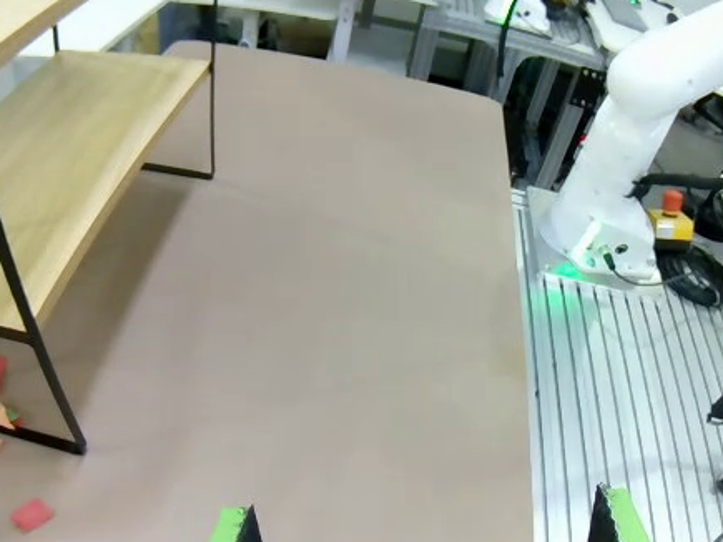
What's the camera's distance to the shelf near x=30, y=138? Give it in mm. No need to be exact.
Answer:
499
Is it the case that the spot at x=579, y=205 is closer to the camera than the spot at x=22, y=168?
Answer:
no
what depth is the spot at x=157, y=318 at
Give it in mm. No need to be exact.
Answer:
577
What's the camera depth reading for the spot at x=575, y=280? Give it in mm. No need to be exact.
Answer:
943
